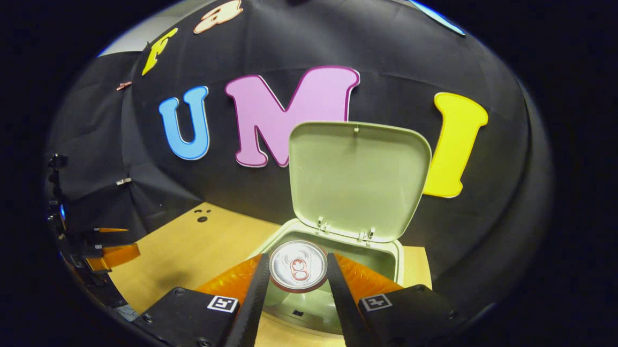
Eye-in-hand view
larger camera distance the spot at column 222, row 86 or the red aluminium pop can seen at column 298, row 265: the spot at column 222, row 86
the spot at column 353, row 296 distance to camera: 70 mm
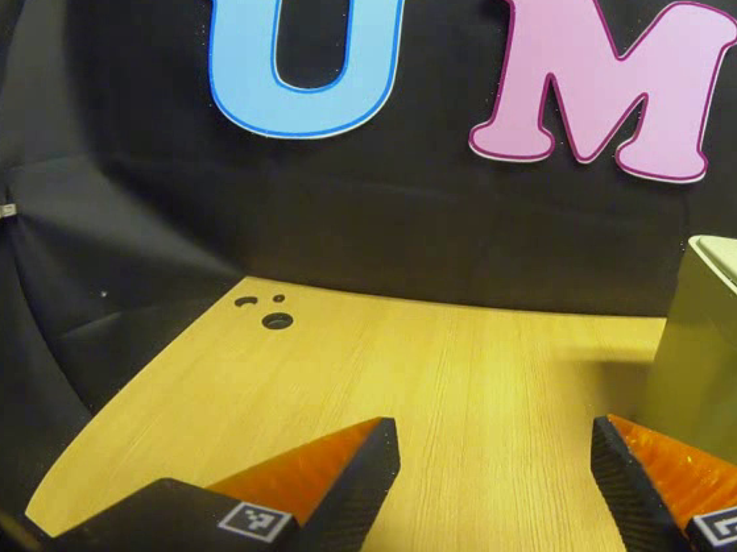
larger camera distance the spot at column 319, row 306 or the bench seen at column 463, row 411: the spot at column 319, row 306
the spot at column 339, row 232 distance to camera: 685 mm
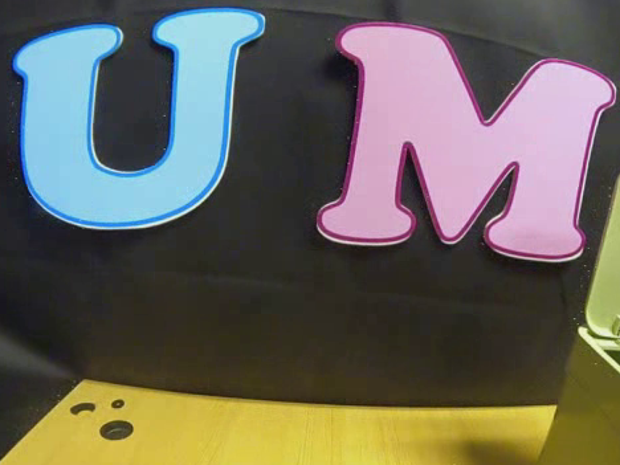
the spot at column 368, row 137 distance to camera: 469 mm
